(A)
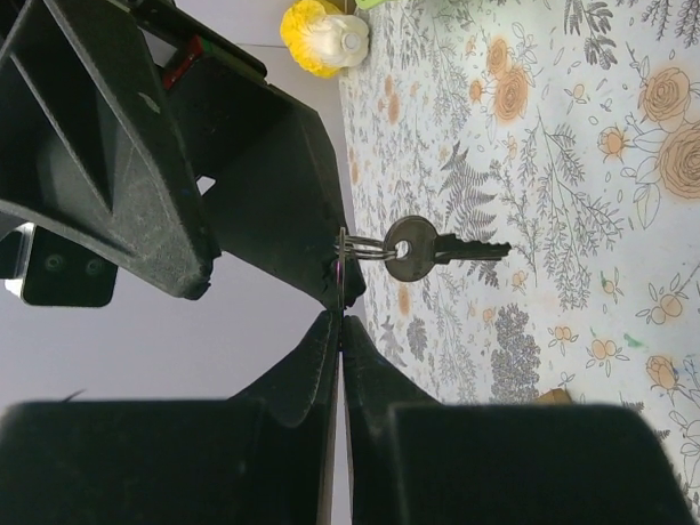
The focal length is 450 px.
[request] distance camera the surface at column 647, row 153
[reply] 25.4 centimeters
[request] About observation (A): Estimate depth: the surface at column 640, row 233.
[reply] 26.0 centimeters
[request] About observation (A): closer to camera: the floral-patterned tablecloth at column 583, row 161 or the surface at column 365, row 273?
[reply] the floral-patterned tablecloth at column 583, row 161
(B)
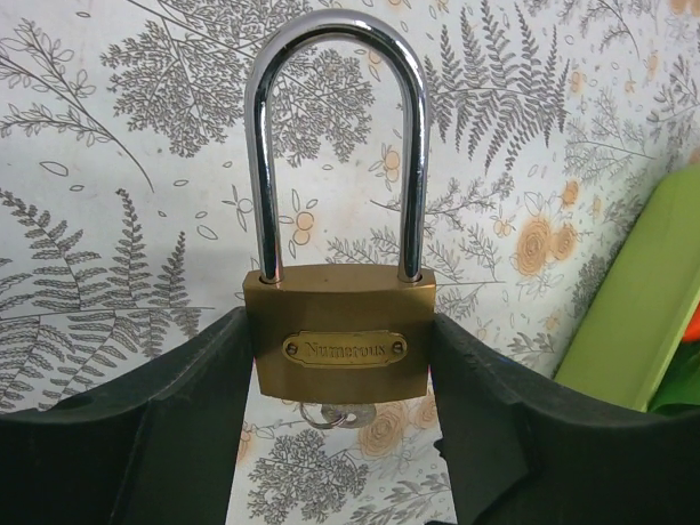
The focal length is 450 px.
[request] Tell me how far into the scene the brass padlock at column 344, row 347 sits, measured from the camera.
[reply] 13.6 centimeters
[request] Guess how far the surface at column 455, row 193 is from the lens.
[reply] 27.5 centimeters
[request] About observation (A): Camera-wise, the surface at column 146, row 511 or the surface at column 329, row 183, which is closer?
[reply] the surface at column 146, row 511
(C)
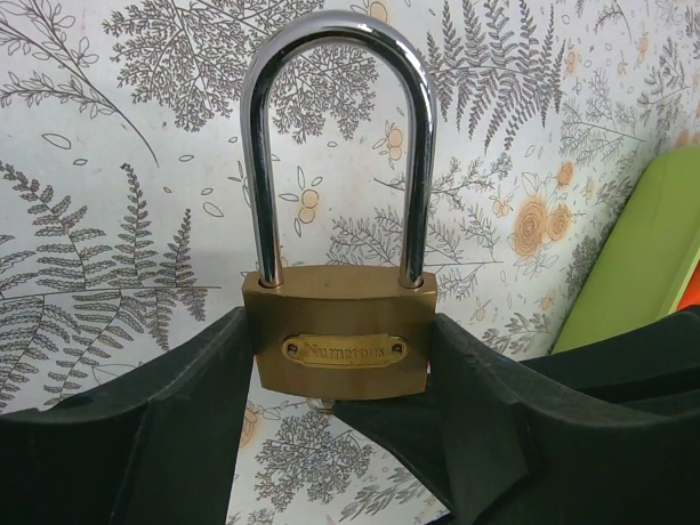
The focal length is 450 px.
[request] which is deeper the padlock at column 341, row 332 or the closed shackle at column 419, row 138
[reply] the padlock
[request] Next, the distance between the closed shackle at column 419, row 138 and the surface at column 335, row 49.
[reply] 11.9 centimeters
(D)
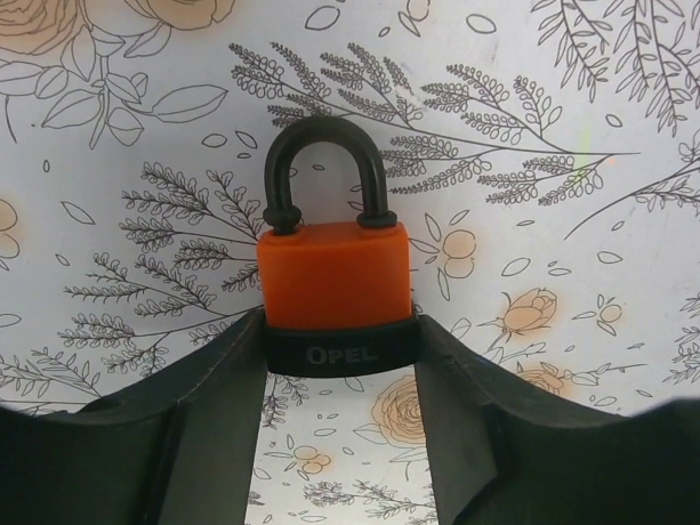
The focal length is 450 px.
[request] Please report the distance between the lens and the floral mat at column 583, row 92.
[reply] 12.1 centimeters
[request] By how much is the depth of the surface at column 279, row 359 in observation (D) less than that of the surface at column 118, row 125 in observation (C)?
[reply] 2.9 centimeters
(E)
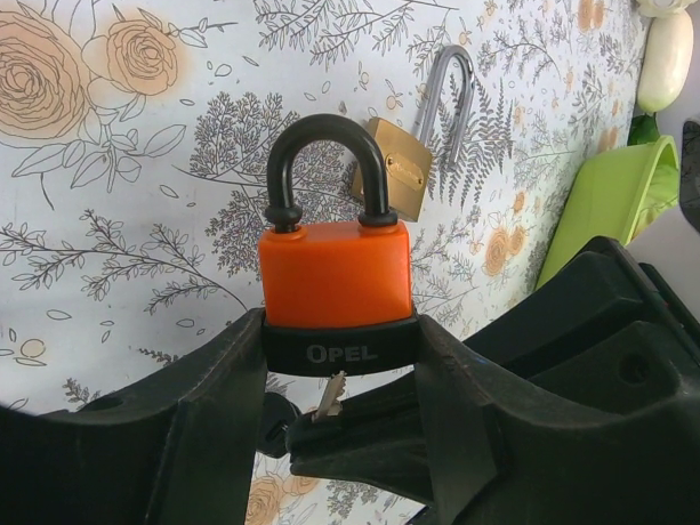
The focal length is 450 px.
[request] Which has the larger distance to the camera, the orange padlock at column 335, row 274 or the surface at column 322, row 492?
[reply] the surface at column 322, row 492
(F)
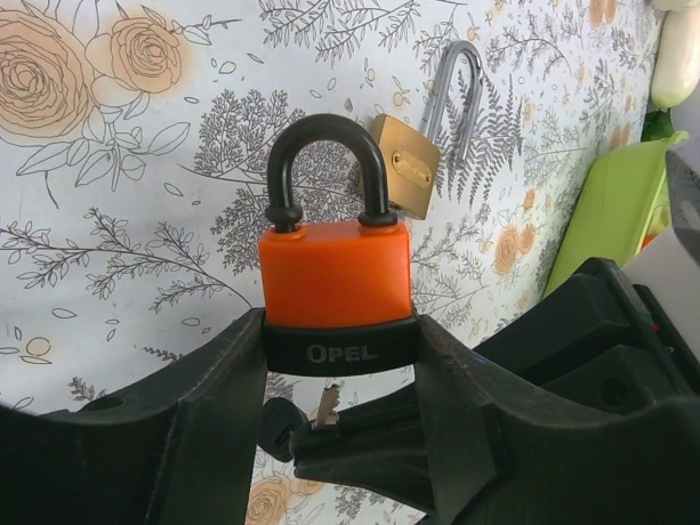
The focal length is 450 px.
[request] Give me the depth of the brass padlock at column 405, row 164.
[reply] 25.7 centimeters
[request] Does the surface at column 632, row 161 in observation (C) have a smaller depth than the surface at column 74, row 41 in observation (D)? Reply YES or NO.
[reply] NO
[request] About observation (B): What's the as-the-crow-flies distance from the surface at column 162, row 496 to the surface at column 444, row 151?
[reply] 23.1 centimeters
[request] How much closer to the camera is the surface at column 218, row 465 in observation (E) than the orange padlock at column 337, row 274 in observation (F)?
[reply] 2.8 centimeters
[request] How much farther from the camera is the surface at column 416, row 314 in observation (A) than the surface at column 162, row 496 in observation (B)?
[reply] 50.0 centimeters
